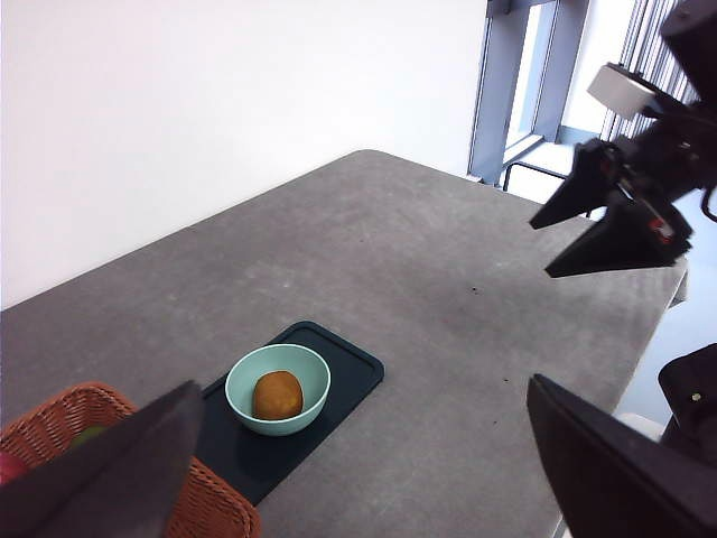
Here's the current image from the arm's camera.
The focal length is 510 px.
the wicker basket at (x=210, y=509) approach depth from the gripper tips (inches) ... 10
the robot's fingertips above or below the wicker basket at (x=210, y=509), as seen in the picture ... above
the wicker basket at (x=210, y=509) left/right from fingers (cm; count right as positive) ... -15
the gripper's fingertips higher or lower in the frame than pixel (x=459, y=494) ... higher
